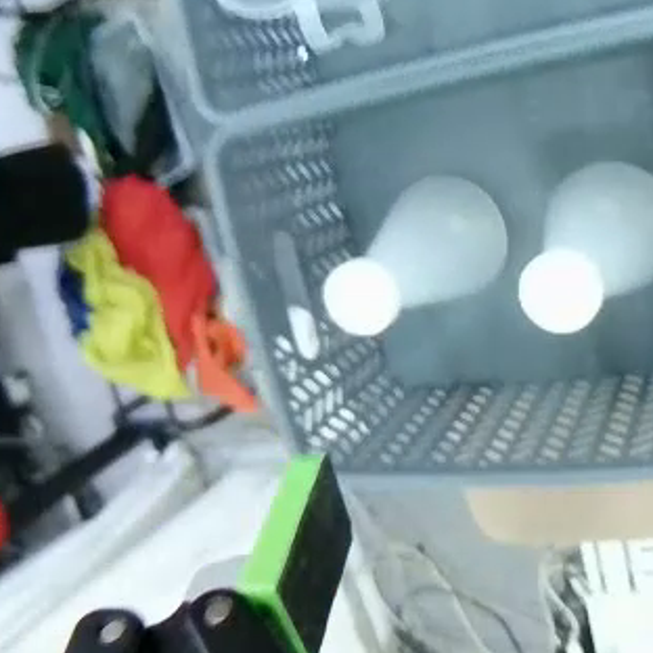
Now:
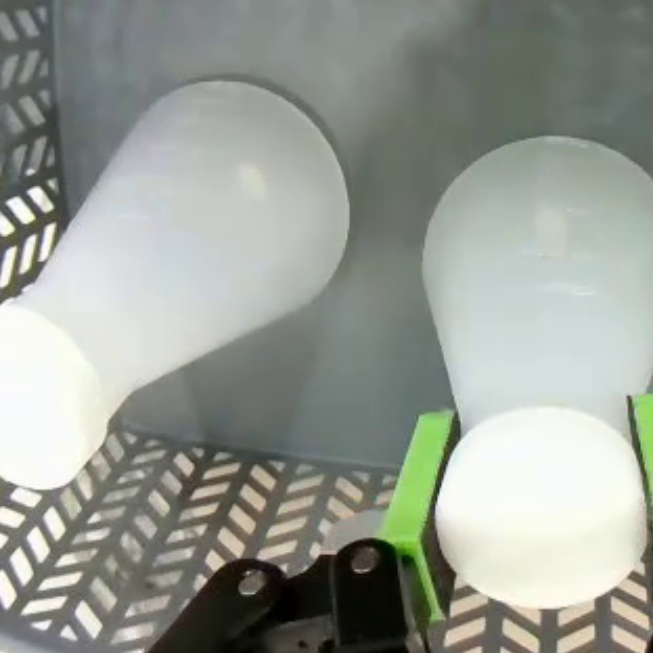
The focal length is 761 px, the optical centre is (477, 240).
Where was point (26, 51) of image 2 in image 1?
[326, 180]
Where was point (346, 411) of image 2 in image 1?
[526, 345]
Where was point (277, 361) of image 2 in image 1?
[485, 322]
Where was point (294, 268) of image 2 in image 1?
[480, 256]
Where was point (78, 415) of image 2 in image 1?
[387, 295]
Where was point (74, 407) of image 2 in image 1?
[386, 291]
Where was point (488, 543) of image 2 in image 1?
[535, 292]
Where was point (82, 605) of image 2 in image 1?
[384, 450]
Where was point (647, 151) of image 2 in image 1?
[644, 164]
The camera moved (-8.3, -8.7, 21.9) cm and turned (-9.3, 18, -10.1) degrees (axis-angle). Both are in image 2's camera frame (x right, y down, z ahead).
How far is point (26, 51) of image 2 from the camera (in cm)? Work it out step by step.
In image 1: (326, 180)
Lens distortion: too large to triangulate
Depth: about 23.2 cm
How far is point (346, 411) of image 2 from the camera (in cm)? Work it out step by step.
In image 1: (526, 345)
Lens distortion: small
Without the rotation = (526, 345) rotated by (9.3, -18, 10.1) degrees = (275, 207)
Shift in y = 207 - 411 = -204 px
Pixels from centre = 207 - 240 = -33 px
Depth = (focal length * move down - pixels from centre * move ahead) / shift = (761 * (-8.7) - (-33) * 21.9) / (-204) = (-6620.7 - (-722.7)) / (-204) = -5898 / (-204) = 28.9 cm
